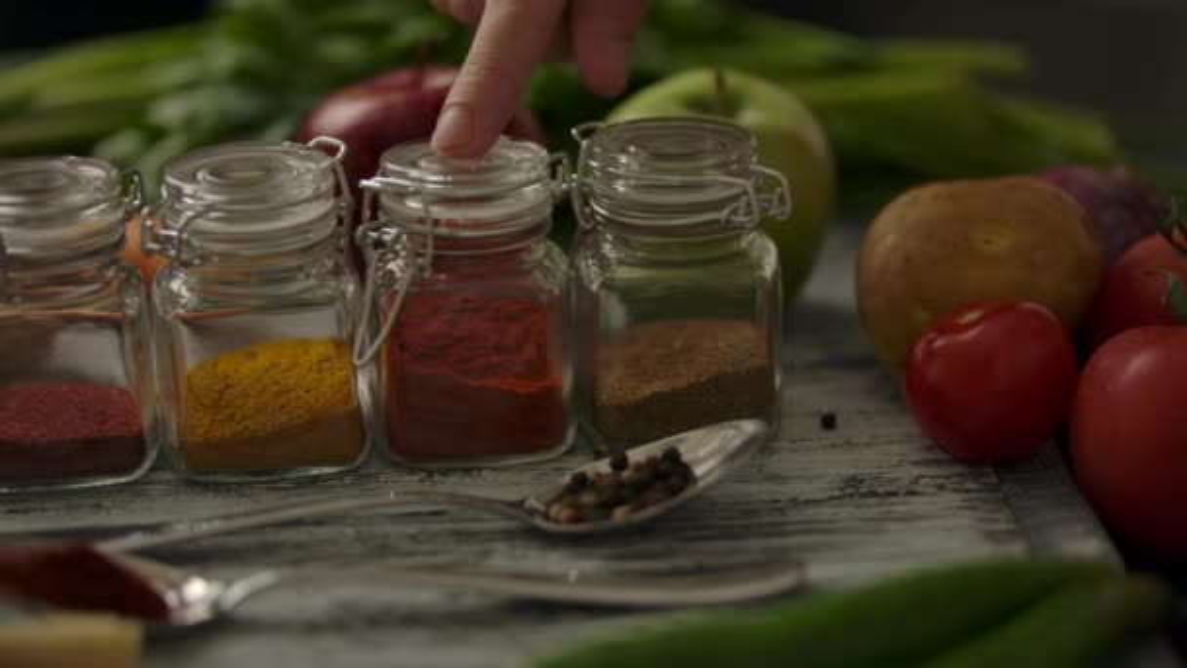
Question: Please estimate the real-world length of the glass spice jar near <256, 313>, taking its longest visible dimension. [centimetres] Number only.
Answer: 7.9

Question: Is the glass spice jar near <256, 313>'s width bigger than 2 centimeters?
Answer: yep

Question: What does the glass jar lid near <672, 174> measure lengthwise, in centimetres? Number only.
Answer: 5.1

Question: Estimate how far from the lens the glass jar lid near <672, 174> is. [centimetres] Number only.
Answer: 61.5

